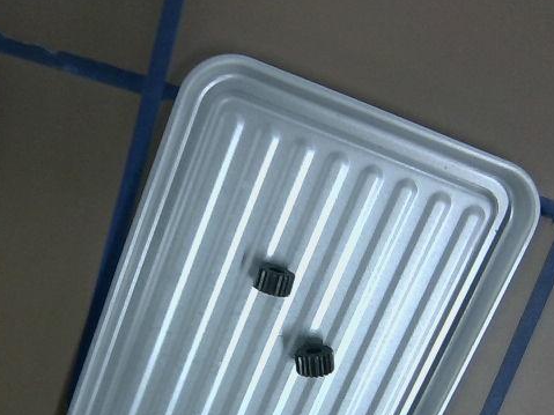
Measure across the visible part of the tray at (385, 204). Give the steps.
Physical size: about 20.2 cm
Edge pixels: (121, 254), (459, 382)
Size in the image = sqrt((459 - 121)^2 + (382 - 254)^2) = 361 px
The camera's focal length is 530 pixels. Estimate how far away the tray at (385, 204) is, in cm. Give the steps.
Distance from the camera = focal length * physical size / size in the image = 530 * 20.2 / 361 = 29.7 cm
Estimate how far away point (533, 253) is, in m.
0.30
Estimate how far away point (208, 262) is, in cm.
29.8
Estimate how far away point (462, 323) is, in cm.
30.5
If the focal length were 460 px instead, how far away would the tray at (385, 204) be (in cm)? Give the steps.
Distance from the camera = focal length * physical size / size in the image = 460 * 20.2 / 361 = 25.7 cm
